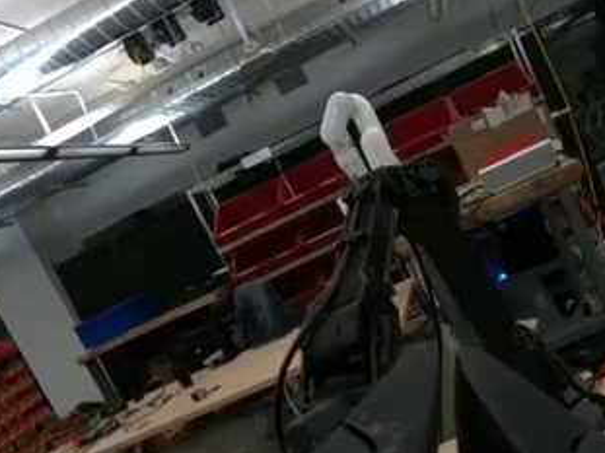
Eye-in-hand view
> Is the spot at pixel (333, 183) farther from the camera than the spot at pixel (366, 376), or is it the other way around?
The spot at pixel (333, 183).
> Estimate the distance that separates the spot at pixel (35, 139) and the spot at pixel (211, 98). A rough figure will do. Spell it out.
Four feet.
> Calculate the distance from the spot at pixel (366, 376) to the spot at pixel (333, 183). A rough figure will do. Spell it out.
Fourteen feet.
